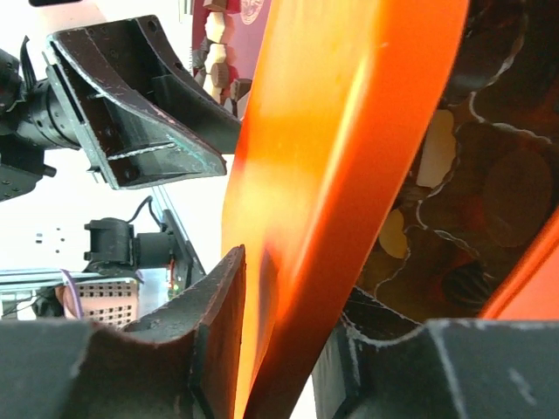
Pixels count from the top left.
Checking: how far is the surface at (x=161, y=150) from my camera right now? about 0.235 m
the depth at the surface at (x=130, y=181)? about 0.250 m
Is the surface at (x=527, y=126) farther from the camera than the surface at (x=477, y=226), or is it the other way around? the surface at (x=477, y=226)
